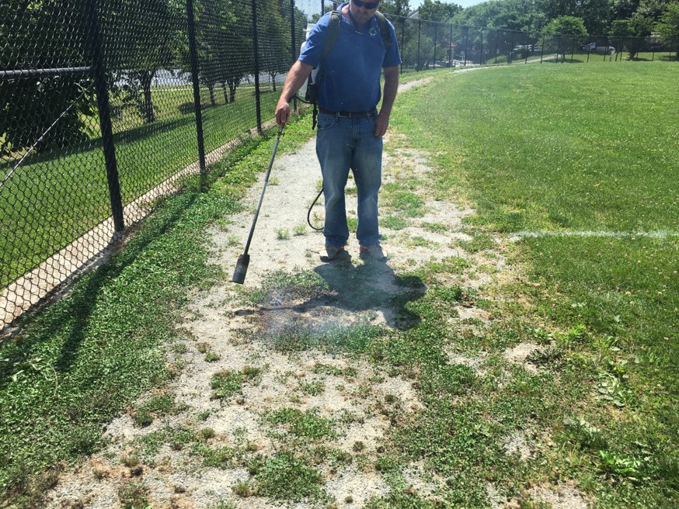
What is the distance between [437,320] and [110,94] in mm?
4025

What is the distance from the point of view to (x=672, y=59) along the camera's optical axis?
4594cm

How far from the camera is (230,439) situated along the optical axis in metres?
2.67

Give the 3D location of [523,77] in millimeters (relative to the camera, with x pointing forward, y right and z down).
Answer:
(26078, 8712, -8417)

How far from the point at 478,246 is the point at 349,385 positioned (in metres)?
2.41

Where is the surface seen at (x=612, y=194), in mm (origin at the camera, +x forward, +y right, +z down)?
(6402, 3179, -701)

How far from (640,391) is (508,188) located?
13.4ft

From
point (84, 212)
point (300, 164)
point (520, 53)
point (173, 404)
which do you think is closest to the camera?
point (173, 404)

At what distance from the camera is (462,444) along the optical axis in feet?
8.61

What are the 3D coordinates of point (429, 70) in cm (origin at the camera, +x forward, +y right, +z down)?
(3588, 585, -1198)

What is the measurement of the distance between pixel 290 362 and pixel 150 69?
451 centimetres

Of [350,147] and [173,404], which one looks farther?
[350,147]

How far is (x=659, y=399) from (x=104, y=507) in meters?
2.74

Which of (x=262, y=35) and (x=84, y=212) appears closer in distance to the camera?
(x=84, y=212)

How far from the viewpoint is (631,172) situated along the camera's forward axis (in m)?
7.43

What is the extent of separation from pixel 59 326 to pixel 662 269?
14.6ft

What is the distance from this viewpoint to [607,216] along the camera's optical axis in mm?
5648

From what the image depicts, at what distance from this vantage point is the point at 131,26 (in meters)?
5.61

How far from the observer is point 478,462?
2531mm

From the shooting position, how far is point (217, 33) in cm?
816

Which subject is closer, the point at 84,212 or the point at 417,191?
the point at 84,212

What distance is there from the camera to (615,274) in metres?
4.29

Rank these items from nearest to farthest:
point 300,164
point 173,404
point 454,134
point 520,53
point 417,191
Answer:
point 173,404 → point 417,191 → point 300,164 → point 454,134 → point 520,53
